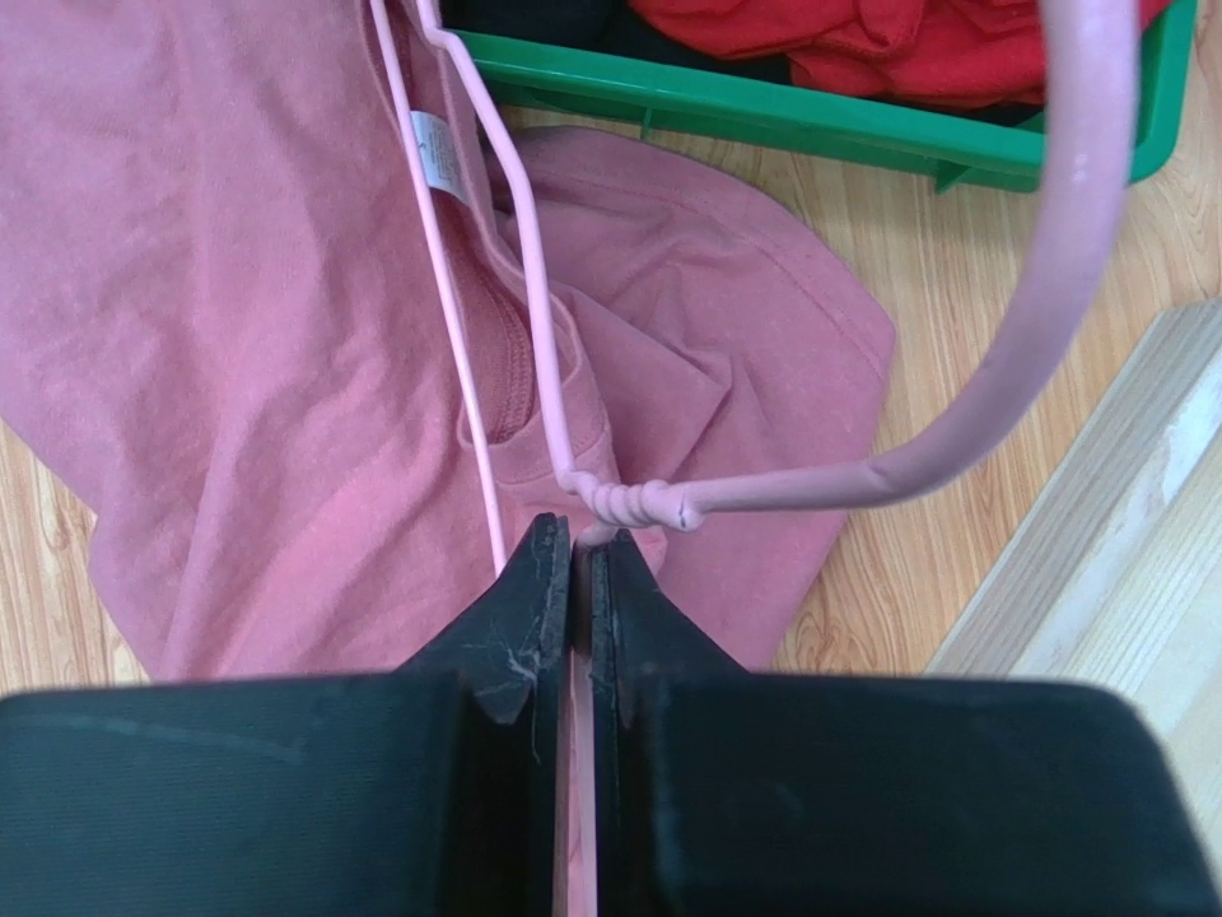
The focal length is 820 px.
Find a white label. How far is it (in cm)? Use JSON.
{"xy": [439, 161], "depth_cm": 27.3}
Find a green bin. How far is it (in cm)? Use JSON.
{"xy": [660, 97], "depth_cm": 28.4}
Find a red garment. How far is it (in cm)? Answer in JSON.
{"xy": [932, 52], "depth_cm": 30.2}
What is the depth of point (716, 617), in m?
0.320
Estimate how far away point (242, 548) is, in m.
0.299
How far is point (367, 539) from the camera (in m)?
0.301
